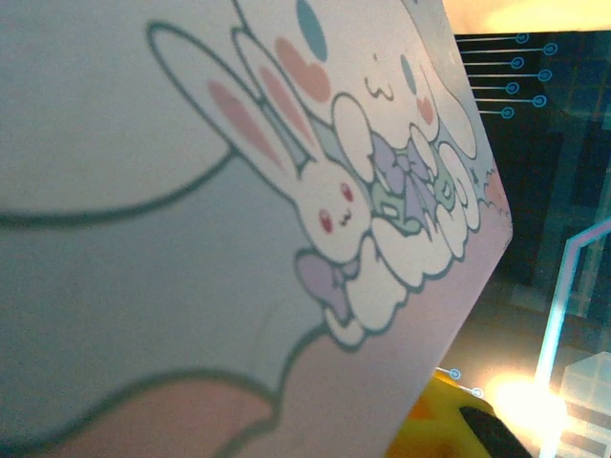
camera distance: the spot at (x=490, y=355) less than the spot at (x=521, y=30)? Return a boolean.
false
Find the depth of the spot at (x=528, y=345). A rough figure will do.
roughly 560 mm
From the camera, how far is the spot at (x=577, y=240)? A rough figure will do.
roughly 524 mm
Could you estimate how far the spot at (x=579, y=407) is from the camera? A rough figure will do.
roughly 533 mm
